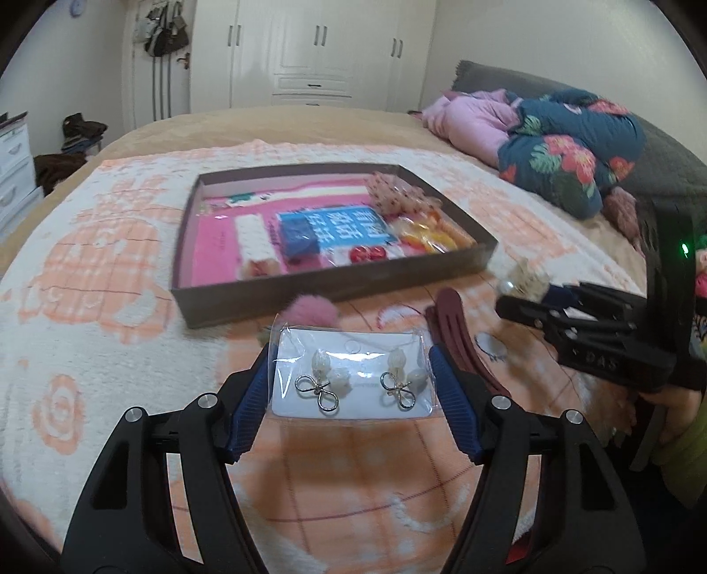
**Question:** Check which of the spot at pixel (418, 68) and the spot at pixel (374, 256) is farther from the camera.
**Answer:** the spot at pixel (418, 68)

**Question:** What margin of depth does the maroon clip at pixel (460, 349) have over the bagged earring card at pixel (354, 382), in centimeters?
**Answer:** 8.0 centimetres

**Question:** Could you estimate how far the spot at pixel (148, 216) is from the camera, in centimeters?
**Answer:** 27.1 centimetres

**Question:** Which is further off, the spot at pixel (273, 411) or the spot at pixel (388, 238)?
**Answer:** the spot at pixel (388, 238)

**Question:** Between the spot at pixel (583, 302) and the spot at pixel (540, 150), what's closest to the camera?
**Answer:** the spot at pixel (583, 302)

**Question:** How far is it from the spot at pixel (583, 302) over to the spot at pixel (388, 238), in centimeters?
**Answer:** 21.1 centimetres

